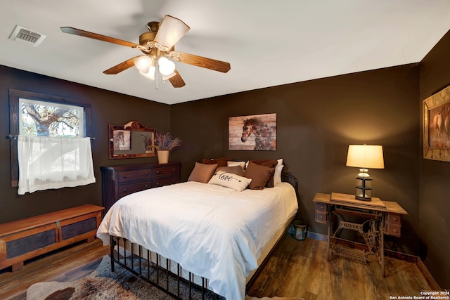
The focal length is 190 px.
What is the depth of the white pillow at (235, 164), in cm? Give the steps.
Edge pixels: (227, 161), (245, 165)
True size ≈ 33.0 cm
Size in the image = √((245 - 227)² + (165 - 161)²) = 18 px
Depth = focal length · true size / size in the image = 190 · 33.0 / 18 = 348.3 cm
